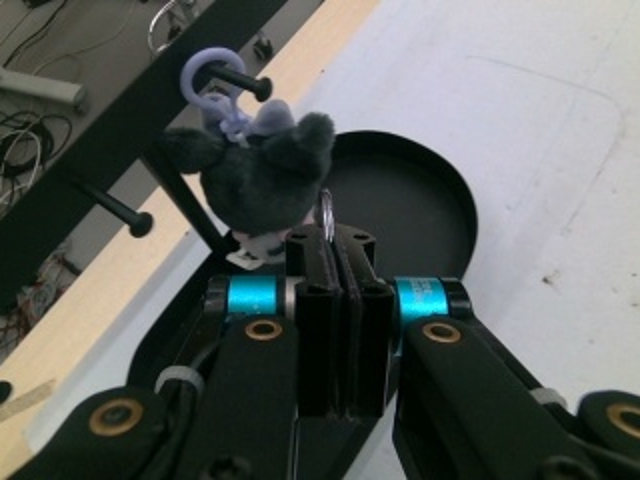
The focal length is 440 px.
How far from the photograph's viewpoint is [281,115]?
0.201 meters

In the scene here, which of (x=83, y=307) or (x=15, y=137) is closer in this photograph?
(x=83, y=307)

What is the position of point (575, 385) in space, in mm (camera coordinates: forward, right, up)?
(272, 152, -87)

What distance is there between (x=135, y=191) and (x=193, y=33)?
114.5cm

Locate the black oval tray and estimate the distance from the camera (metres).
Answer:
[421, 201], 0.336 metres

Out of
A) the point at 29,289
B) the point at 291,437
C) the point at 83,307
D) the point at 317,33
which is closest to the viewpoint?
the point at 291,437

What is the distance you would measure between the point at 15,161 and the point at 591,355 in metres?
1.568

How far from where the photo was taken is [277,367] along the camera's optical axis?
62mm

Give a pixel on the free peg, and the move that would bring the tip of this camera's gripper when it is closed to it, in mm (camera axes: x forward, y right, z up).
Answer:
(115,213), offset (25, -68, 16)

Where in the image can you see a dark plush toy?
(261, 181)

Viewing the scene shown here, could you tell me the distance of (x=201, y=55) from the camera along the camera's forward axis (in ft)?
0.534

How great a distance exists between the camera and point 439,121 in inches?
14.50

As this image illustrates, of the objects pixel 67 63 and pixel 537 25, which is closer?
pixel 537 25

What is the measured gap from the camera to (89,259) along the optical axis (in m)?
1.120

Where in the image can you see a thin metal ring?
(325, 209)

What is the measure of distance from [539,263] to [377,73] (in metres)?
0.215

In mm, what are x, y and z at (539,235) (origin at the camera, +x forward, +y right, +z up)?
(315, 152, 3)

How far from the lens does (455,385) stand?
0.198 ft

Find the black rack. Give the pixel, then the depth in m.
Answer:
(59,181), 0.146 m

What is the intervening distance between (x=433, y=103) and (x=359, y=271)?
323 millimetres

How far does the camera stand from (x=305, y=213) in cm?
23.3

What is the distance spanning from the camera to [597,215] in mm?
316
